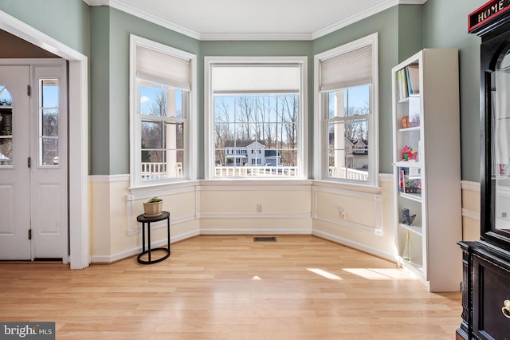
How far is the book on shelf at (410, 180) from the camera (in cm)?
265.8
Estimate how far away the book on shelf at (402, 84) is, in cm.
267.6
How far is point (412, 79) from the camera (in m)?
2.541
